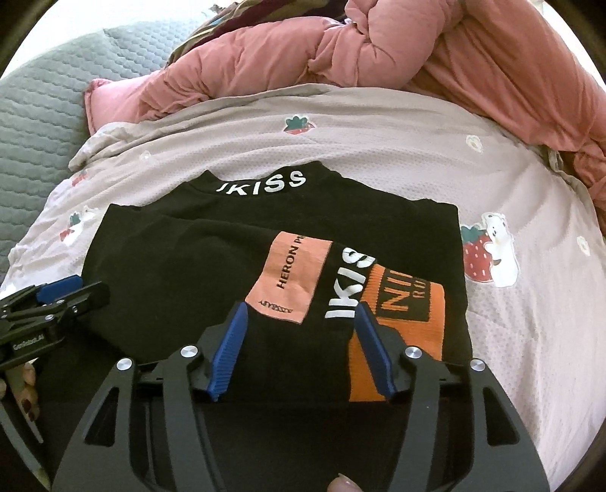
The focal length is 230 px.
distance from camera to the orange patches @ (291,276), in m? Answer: About 0.157 m from the camera.
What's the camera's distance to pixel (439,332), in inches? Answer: Close to 4.1 in.
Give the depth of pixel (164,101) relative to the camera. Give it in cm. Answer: 37.6 cm from the camera.
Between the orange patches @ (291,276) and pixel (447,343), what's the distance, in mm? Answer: About 112 mm apart.
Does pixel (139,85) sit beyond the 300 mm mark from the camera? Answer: Yep.
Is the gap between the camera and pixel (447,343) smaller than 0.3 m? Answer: Yep.
